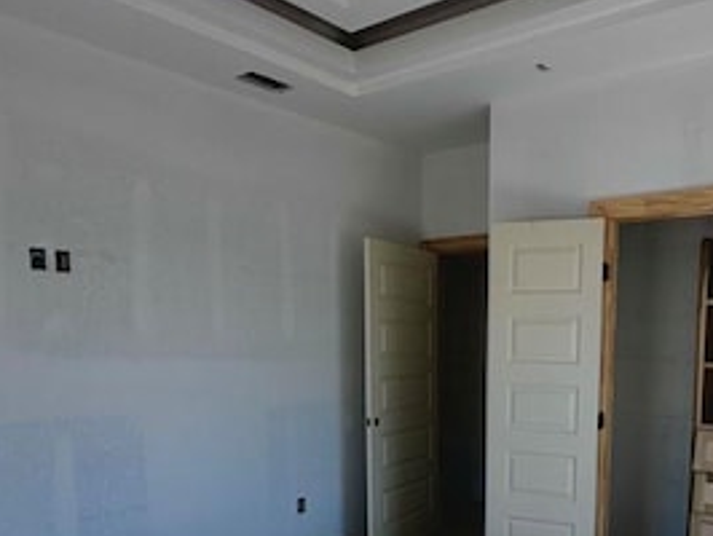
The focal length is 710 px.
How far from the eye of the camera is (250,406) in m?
4.25

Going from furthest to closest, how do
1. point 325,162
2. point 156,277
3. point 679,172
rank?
point 325,162, point 156,277, point 679,172

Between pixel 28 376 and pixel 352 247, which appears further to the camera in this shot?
pixel 352 247

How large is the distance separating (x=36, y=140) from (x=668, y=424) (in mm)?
3615

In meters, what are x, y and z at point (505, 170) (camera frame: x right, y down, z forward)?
(0.86, -0.53, 4.06)

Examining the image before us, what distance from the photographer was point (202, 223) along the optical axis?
4.14 meters

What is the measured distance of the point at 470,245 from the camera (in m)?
4.92

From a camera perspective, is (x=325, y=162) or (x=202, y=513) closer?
(x=202, y=513)

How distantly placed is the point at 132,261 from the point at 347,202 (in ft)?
4.81

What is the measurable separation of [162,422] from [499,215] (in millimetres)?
2126

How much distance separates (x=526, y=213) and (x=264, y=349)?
1.71 m

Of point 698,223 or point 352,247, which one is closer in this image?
point 698,223

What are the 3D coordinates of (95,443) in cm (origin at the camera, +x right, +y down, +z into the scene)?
(-122, 88, 365)

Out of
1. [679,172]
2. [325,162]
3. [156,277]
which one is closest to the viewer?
[679,172]

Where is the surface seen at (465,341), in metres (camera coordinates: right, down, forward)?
(0.95, 0.64, 6.02)

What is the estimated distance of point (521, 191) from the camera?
13.0ft

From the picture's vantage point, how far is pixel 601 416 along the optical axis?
3.44 meters

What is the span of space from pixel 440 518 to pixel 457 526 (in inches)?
5.9

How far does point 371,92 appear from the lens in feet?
13.6

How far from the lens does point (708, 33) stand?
10.1 feet

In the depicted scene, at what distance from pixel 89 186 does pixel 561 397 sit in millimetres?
2481

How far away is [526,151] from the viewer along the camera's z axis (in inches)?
157

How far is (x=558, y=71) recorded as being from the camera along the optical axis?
11.9 ft
